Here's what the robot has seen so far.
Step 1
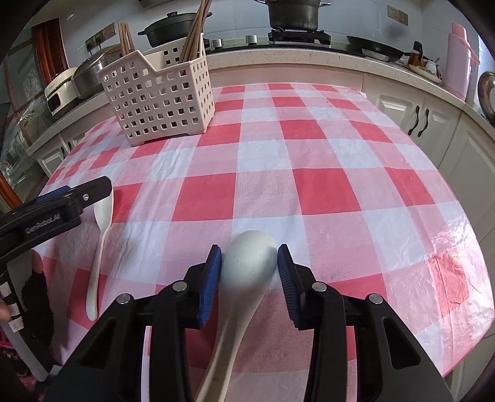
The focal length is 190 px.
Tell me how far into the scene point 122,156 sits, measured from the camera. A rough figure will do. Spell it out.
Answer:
Ten inches.
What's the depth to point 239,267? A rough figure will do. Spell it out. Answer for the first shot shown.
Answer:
Four inches.
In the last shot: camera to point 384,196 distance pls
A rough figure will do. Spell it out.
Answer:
Six inches.
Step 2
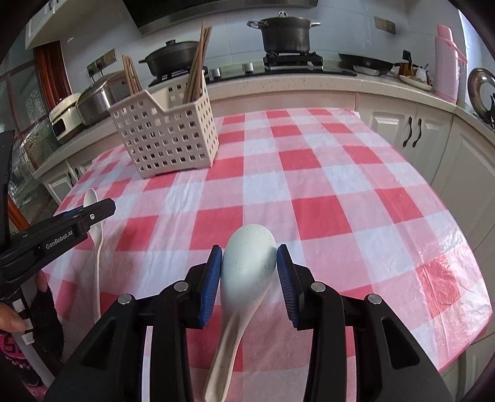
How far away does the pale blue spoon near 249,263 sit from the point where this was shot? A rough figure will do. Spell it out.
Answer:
Four inches.
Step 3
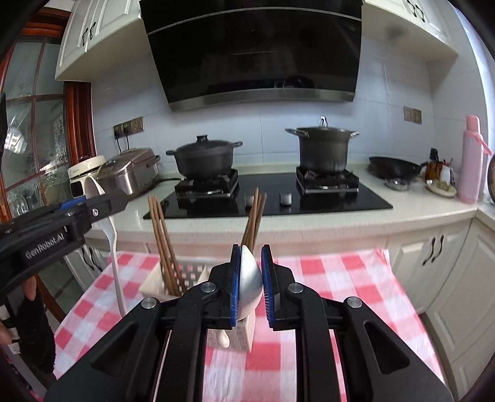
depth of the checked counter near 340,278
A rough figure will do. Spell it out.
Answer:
Fifteen inches.
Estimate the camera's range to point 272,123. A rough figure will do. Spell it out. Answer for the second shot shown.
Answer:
Sixteen inches.
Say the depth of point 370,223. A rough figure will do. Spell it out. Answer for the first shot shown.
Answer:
Five inches.
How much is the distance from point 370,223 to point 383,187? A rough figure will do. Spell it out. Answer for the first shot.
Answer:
Two inches.
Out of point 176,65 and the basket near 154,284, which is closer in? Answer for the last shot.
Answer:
The basket near 154,284.
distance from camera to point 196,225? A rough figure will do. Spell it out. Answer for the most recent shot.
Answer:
Nineteen inches.
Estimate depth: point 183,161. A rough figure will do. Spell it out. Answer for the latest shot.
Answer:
Twenty-five inches.
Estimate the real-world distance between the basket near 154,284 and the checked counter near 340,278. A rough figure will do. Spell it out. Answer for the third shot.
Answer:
Fifteen inches.
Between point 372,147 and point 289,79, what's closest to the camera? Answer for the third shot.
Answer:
Point 289,79.
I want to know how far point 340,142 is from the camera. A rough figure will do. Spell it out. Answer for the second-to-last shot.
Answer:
Twelve inches.
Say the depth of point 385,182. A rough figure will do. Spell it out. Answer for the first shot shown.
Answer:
Six inches.
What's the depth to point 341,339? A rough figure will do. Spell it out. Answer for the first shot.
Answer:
Two inches.
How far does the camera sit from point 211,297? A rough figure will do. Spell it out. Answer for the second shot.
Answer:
Three inches.
